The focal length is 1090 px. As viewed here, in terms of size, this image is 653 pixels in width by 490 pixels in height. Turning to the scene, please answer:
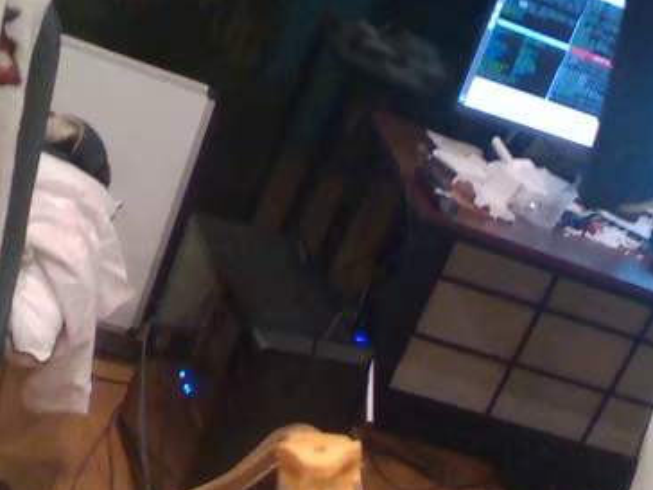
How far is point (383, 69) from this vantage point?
239.0 cm

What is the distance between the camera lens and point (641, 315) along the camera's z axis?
2.498 meters

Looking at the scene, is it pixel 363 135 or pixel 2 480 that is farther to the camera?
pixel 363 135

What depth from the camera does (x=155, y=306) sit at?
2133mm

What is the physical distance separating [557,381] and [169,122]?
1.111 m

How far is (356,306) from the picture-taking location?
6.601 feet

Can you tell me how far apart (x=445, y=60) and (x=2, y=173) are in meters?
1.614

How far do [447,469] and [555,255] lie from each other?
820mm

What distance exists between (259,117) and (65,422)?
2.900ft

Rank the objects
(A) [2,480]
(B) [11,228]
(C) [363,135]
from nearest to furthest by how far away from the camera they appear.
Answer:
(B) [11,228] → (A) [2,480] → (C) [363,135]

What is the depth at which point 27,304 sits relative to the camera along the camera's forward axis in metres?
1.313

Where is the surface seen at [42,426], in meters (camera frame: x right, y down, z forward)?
(-0.506, 0.323, 1.950)

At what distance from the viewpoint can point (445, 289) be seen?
241.3 centimetres

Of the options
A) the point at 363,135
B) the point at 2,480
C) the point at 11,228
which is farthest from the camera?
the point at 363,135

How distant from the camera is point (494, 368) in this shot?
2.510 meters

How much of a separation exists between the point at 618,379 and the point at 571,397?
116mm

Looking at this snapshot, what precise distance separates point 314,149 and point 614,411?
94.5cm

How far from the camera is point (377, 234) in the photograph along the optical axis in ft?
6.983

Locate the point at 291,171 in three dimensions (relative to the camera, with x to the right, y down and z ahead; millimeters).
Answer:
(-82, -172, 2570)

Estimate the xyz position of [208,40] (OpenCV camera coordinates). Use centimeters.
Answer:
(-26.0, -45.2, 245.8)

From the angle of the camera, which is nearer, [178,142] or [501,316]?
[178,142]

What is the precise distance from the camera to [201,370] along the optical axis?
1.780 m

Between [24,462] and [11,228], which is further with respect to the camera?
[24,462]
